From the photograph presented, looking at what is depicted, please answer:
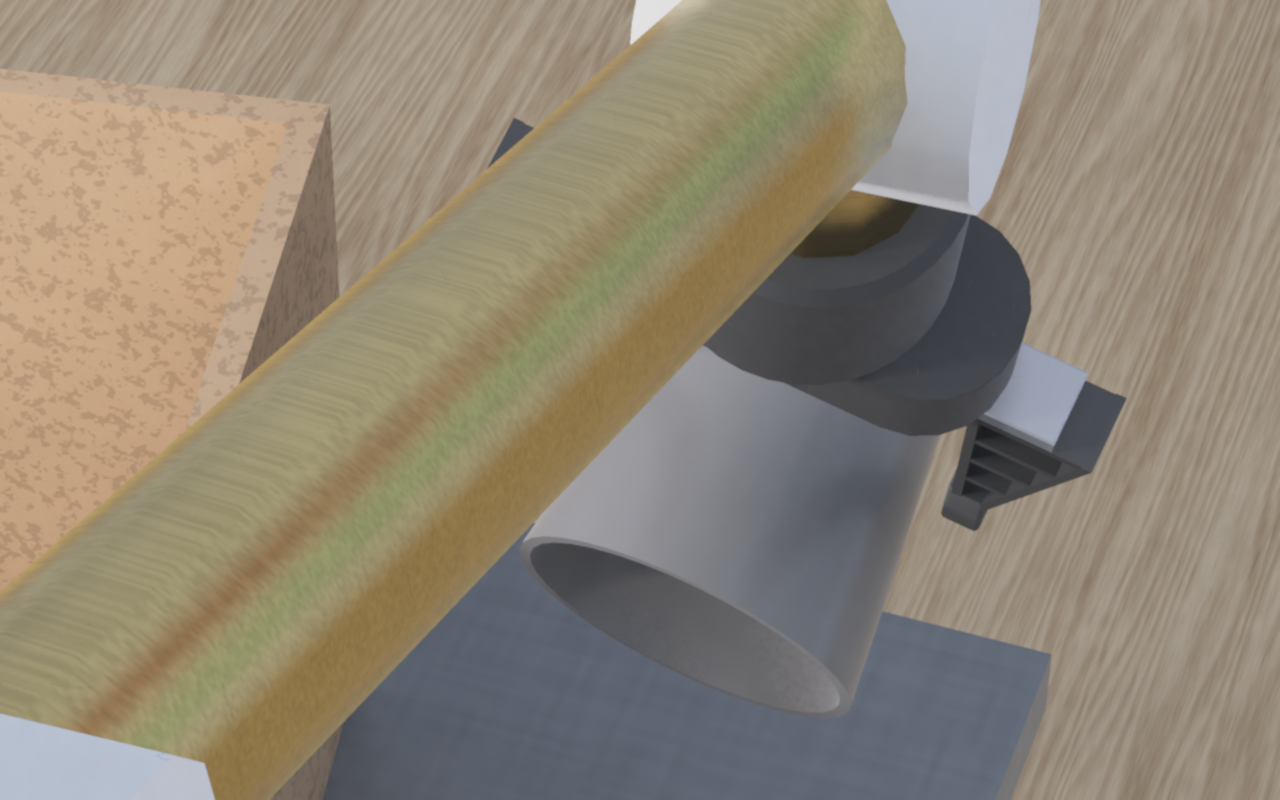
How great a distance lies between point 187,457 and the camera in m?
0.65

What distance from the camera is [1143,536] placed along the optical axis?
2.65 meters

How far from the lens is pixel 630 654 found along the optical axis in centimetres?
135.7

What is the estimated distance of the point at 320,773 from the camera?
1.30 meters

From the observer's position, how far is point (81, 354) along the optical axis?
126.3cm

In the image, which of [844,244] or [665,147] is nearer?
[665,147]

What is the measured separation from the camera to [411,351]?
0.68 m

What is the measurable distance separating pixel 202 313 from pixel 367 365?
0.57 metres

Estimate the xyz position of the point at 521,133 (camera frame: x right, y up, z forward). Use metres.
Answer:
(-0.027, 0.061, 1.038)

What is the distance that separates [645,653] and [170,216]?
18.3cm

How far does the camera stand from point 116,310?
4.097 feet

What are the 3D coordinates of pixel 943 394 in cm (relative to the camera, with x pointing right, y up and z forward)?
(6.6, 0.1, 98.7)

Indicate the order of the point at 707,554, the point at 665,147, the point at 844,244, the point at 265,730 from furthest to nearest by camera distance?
the point at 707,554 → the point at 844,244 → the point at 665,147 → the point at 265,730

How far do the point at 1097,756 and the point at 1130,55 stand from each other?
62.4 cm

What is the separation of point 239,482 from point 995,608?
1.98 metres

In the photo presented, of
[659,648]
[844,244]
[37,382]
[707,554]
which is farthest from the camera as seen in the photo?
[37,382]

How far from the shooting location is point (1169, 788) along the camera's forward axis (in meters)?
2.50

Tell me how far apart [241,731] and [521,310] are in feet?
0.38

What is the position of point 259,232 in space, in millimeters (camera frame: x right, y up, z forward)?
(-98, 43, 1160)

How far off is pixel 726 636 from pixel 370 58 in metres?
1.83

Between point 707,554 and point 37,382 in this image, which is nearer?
point 707,554

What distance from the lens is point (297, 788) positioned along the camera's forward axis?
126.8 cm
